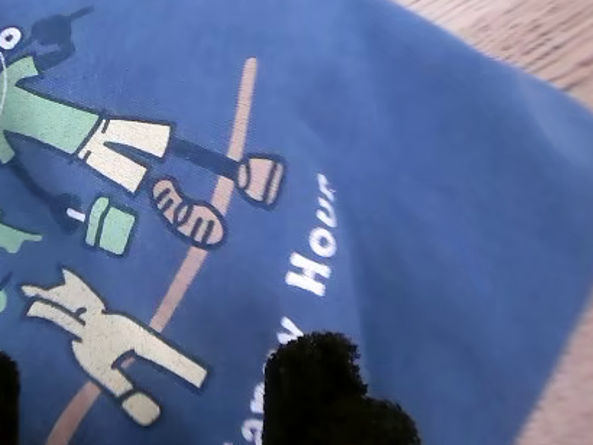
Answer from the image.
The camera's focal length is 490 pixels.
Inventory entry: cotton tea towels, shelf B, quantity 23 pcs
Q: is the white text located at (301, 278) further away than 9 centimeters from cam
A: Yes.
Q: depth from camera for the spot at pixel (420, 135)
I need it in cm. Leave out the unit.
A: 17.4
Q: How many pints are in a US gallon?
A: There are 8 US pints in a US gallon.
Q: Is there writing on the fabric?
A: Yes, there is lettering printed on it.
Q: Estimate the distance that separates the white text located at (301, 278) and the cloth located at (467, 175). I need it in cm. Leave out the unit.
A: 6.6
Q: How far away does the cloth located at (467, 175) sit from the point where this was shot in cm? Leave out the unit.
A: 17.4
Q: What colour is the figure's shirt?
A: Light green
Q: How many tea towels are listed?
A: 23 pcs
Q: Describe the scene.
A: A piece of printed fabric lies on a wood-grained surface, seen up close. It shows a cartoon figure, a pale animal and some lettering. Dark, fuzzy-edged shapes cover part of the bottom of the view.
